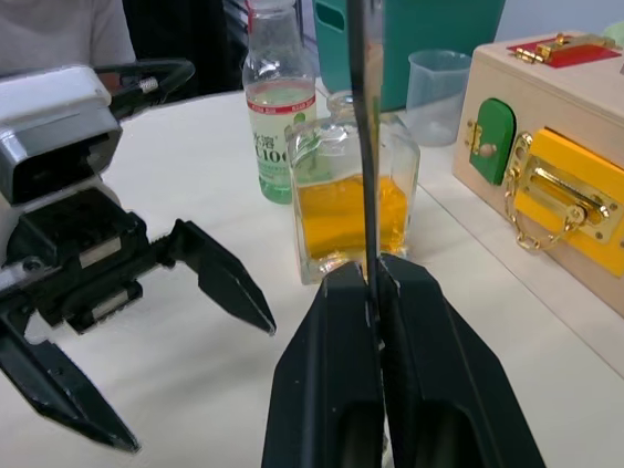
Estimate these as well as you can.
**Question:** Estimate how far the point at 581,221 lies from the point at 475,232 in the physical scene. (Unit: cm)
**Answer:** Just about 9.6 cm.

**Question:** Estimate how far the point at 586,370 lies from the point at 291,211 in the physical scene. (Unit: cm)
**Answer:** Just about 27.5 cm.

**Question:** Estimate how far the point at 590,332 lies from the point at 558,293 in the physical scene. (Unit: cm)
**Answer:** Just about 3.9 cm.

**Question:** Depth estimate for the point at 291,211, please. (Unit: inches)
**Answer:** About 16.8 in from the camera.

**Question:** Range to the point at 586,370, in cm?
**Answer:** Estimated at 27.7 cm.

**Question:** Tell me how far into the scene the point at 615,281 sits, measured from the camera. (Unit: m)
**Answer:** Close to 0.302 m.

